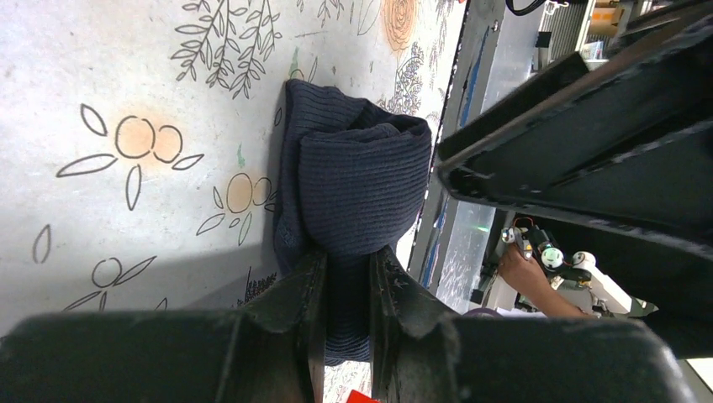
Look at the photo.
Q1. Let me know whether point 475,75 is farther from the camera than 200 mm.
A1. yes

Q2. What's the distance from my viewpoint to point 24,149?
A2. around 6.4 cm

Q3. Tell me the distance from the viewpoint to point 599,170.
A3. around 10.9 cm

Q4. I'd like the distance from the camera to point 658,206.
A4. around 11.0 cm

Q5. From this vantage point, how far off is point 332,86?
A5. around 13.7 cm

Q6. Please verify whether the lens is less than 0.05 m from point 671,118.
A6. no

